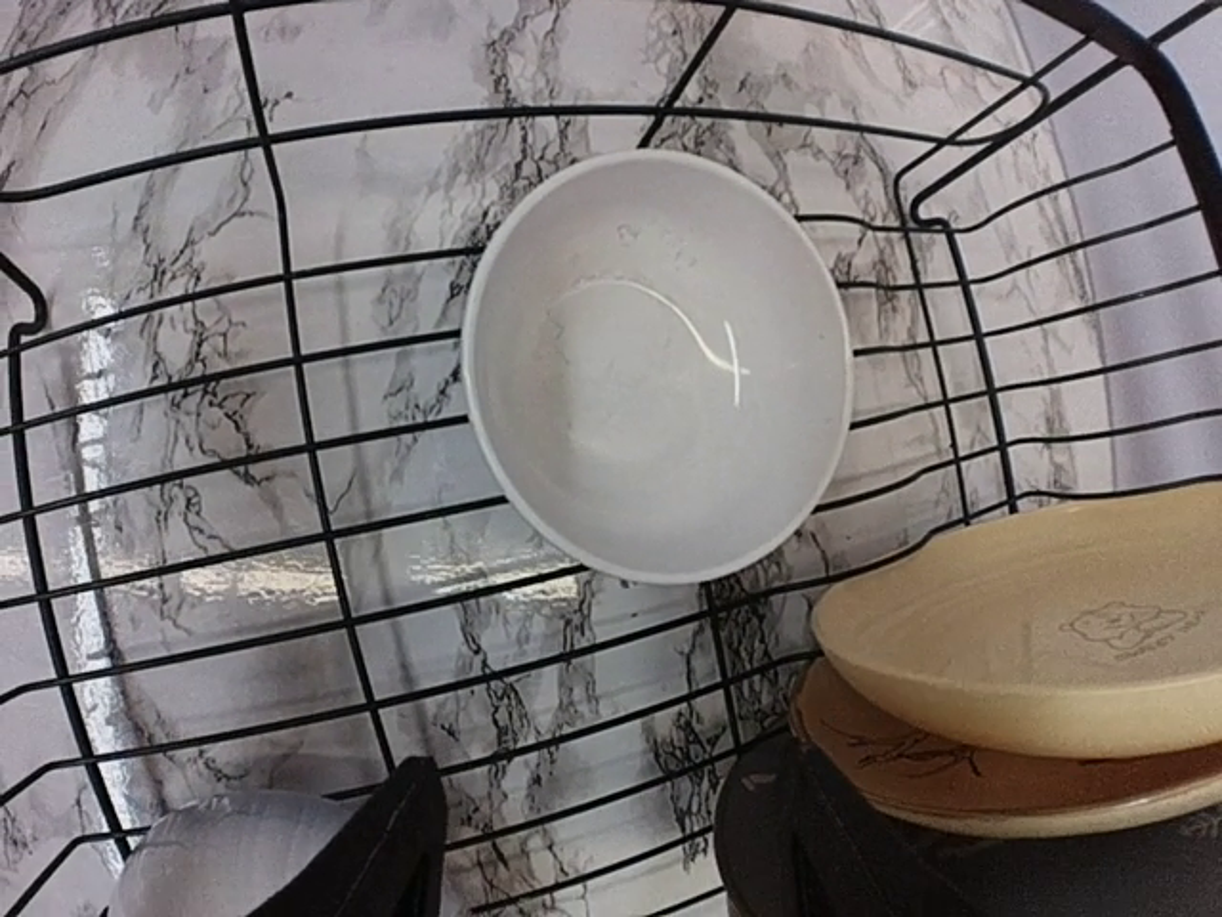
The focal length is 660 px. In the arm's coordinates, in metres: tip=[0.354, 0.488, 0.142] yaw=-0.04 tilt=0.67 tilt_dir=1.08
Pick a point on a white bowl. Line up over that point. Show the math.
White bowl: at (659, 358)
Going straight down, the gripper lands at: (479, 654)
Error right in the picture: about 0.050 m
Error up in the picture: about 0.096 m
Picture right, in the arm's axes = (cos(yaw), sin(yaw)) = (cos(-0.04), sin(-0.04)) = (0.999, -0.040)
Picture up, in the arm's axes = (-sin(yaw), cos(yaw)) = (0.040, 0.999)
Move = error right * picture right + error up * picture up = 0.050 * (0.999, -0.040) + 0.096 * (0.040, 0.999) = (0.054, 0.094) m
Target = tip + move = (0.354, 0.488) + (0.054, 0.094) = (0.408, 0.582) m
Length of the move = sqrt(0.054^2 + 0.094^2) = 0.108 m
Already lined up (within 0.02 m)? 0.108 >= 0.02, so no
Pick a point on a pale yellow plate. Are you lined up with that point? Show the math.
Pale yellow plate: at (1051, 631)
Going straight down, the gripper lands at: (479, 654)
Error right in the picture: about 0.151 m
Error up in the picture: about 0.006 m
Picture right, in the arm's axes = (cos(yaw), sin(yaw)) = (cos(-0.04), sin(-0.04)) = (0.999, -0.040)
Picture up, in the arm's axes = (-sin(yaw), cos(yaw)) = (0.040, 0.999)
Move = error right * picture right + error up * picture up = 0.151 * (0.999, -0.040) + 0.006 * (0.040, 0.999) = (0.151, 0.000) m
Target = tip + move = (0.354, 0.488) + (0.151, 0.000) = (0.505, 0.488) m
Length of the move = sqrt(0.151^2 + 0.000^2) = 0.151 m
Lined up (within 0.02 m)? 0.151 >= 0.02, so no
